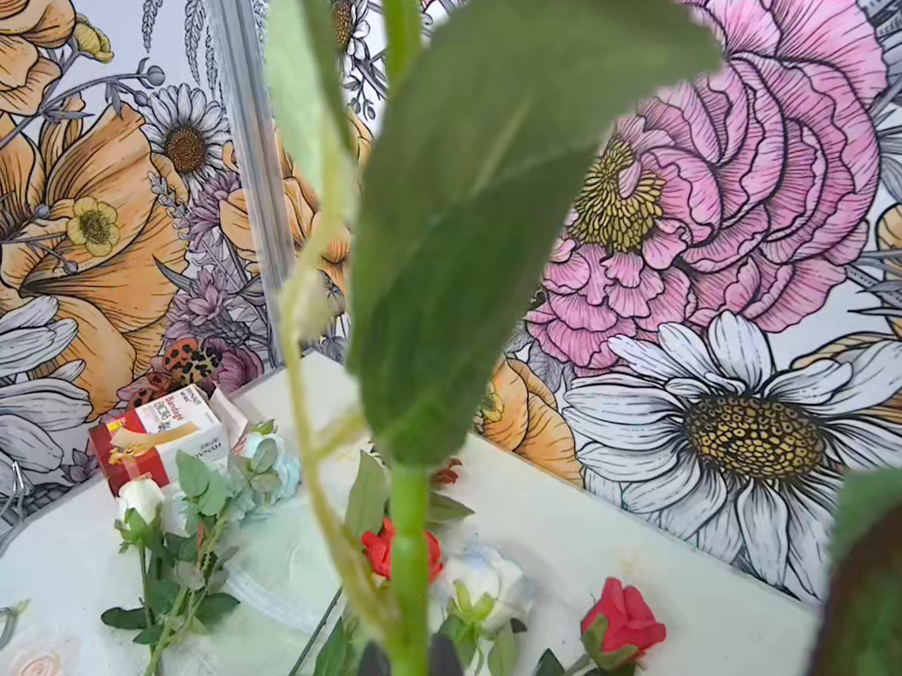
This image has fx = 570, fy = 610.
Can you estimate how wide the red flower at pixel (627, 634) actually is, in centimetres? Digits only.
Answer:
5.7
